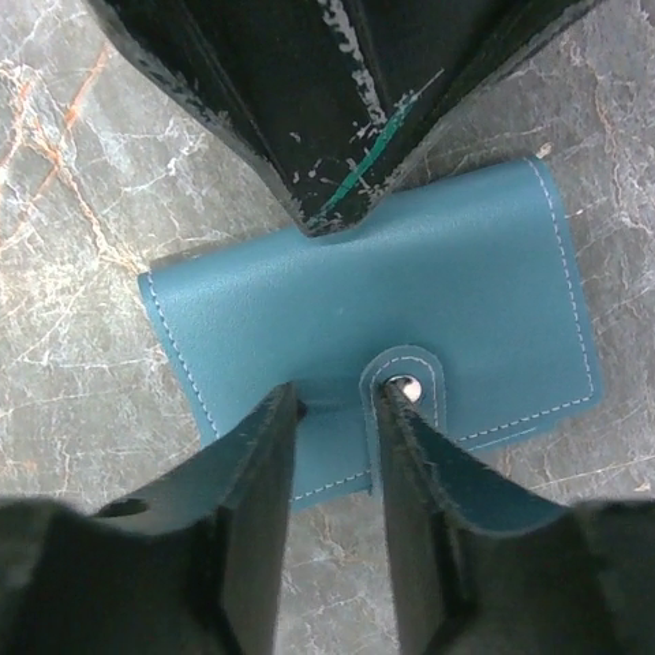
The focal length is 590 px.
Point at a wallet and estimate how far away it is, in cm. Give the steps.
Location: (429, 299)
Opposite edges: (190, 402), (579, 280)
Apparent span = sqrt((579 - 190)^2 + (402 - 280)^2) = 408 px
Real span ≈ 10.3 cm
Distance from the camera = focal length * real span / apparent span = 590 * 10.3 / 408 = 14.9 cm
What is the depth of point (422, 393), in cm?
15.1
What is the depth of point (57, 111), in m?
0.139
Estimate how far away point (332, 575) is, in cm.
19.2
